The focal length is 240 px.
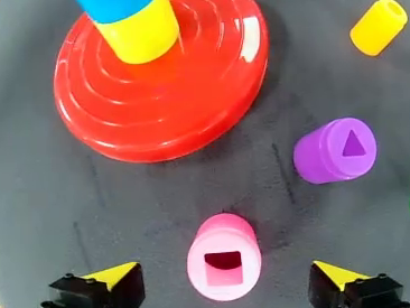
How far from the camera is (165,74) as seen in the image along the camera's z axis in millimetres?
144

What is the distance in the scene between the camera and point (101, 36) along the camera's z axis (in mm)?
155

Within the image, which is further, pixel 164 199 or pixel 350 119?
pixel 164 199

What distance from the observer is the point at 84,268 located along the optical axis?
0.161 metres

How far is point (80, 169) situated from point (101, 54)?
0.293 feet

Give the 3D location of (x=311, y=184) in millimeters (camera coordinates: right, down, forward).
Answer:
(71, 19, 148)

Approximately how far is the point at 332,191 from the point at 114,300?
14.6cm

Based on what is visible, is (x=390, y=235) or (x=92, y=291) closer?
(x=92, y=291)

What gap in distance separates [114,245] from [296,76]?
0.602 feet

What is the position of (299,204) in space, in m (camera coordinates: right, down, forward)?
(0.063, 0.033, 0.147)

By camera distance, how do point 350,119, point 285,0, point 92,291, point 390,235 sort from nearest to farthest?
point 92,291 → point 350,119 → point 390,235 → point 285,0

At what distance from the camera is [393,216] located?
13.5 centimetres

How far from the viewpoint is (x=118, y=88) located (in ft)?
0.482

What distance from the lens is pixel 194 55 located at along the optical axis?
5.64 inches

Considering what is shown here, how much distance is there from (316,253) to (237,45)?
0.492 feet

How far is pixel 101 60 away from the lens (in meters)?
0.152

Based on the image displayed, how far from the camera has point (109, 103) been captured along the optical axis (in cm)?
14.7

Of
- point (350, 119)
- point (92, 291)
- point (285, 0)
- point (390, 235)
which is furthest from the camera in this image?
point (285, 0)

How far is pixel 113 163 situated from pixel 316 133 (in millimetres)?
138

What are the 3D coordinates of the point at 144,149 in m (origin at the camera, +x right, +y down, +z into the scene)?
(-0.037, -0.003, 0.142)

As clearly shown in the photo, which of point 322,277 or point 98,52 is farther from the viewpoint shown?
point 98,52

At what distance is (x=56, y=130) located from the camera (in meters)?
0.179

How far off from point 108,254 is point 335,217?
6.71 inches
